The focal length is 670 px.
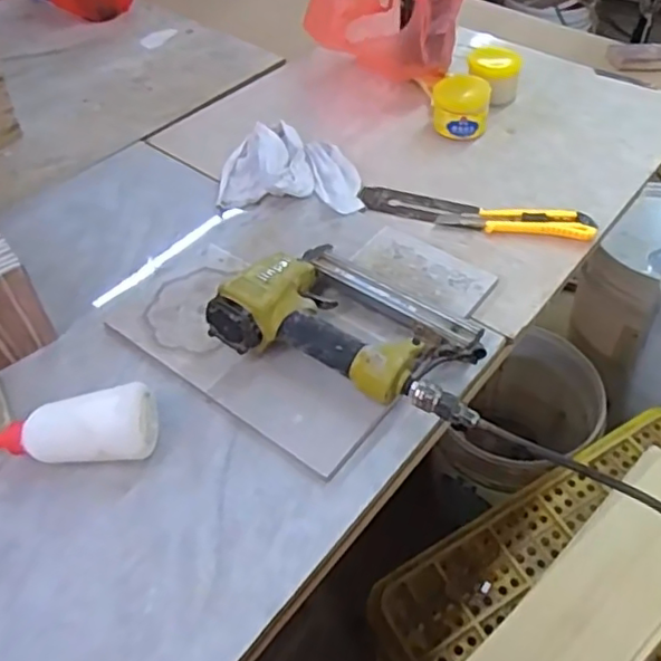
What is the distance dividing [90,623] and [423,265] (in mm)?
457

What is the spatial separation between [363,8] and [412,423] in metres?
0.64

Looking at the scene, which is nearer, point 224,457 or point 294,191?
point 224,457

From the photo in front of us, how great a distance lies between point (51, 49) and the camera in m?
1.18

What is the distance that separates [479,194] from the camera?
0.85 metres

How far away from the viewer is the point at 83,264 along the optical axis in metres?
0.80

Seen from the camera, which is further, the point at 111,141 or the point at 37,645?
the point at 111,141

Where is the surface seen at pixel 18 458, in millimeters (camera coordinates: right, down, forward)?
(-267, 107, 616)

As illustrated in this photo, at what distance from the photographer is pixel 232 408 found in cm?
65.1

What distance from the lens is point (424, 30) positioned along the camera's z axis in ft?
3.02

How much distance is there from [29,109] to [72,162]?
152 mm

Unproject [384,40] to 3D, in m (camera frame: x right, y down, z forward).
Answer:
(0.086, -0.464, 1.033)

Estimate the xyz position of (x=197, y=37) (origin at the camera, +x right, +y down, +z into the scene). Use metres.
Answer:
(-0.237, -0.522, 1.168)

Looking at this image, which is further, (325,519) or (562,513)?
(562,513)

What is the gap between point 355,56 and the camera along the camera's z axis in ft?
3.51

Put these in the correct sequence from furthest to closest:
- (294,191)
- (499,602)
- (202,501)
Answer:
(499,602) → (294,191) → (202,501)

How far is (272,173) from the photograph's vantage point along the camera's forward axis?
2.675ft

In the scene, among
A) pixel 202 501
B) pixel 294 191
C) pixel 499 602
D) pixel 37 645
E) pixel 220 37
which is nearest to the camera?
pixel 37 645

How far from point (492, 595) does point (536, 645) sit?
0.403ft

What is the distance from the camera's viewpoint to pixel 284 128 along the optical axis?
35.14 inches

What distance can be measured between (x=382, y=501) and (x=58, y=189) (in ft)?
2.01

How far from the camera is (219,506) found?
592 millimetres

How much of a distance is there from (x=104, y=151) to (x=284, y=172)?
1.005 feet
